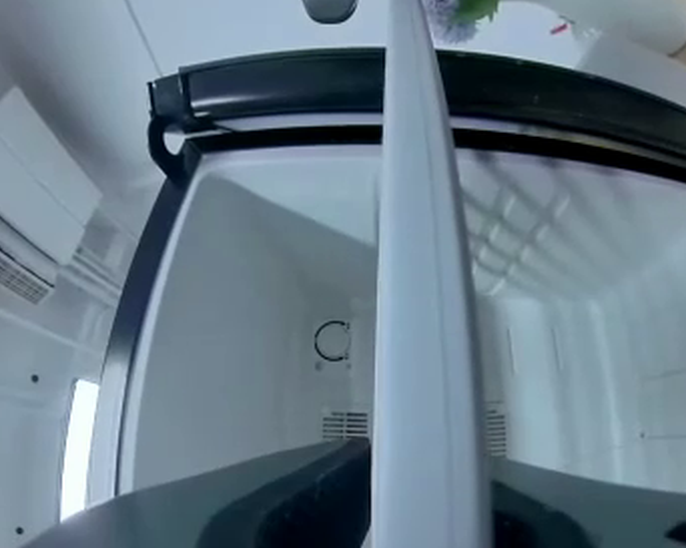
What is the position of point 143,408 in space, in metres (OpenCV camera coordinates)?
(-0.094, 0.060, 0.122)

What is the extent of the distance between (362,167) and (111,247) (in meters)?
2.747

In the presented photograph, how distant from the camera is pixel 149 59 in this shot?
1.240 m

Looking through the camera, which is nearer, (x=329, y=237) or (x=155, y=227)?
(x=155, y=227)

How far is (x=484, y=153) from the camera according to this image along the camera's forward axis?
0.502 feet

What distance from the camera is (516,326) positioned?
0.978ft

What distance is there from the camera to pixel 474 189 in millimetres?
173

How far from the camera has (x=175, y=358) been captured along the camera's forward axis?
0.149 m

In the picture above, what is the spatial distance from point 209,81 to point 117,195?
2.504 m

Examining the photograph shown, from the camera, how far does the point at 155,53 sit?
121.9 cm

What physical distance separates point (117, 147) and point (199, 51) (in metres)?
0.930

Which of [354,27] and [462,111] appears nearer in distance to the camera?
[462,111]

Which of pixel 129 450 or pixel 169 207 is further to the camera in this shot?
pixel 169 207

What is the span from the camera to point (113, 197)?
201.8 cm

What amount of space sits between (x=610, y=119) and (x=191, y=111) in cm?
25.0

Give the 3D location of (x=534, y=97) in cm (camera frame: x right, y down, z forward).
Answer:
(10.4, -10.2, 13.7)

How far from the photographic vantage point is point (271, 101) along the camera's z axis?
0.156 m
